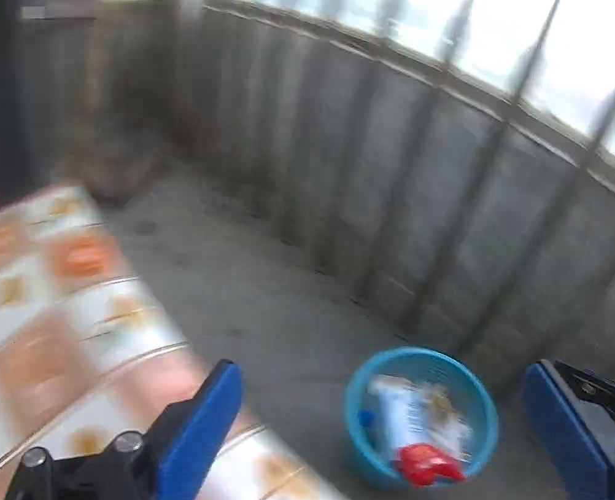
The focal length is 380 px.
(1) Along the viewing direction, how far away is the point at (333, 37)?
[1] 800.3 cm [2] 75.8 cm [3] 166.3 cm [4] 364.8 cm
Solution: 2
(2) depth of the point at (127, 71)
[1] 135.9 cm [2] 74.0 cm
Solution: 1
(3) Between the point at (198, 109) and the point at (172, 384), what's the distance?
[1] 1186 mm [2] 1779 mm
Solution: 1
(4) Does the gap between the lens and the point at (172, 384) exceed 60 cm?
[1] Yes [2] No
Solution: 2
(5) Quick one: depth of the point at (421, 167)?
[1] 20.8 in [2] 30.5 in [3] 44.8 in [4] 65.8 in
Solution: 2
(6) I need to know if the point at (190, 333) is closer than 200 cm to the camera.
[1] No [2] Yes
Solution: 2
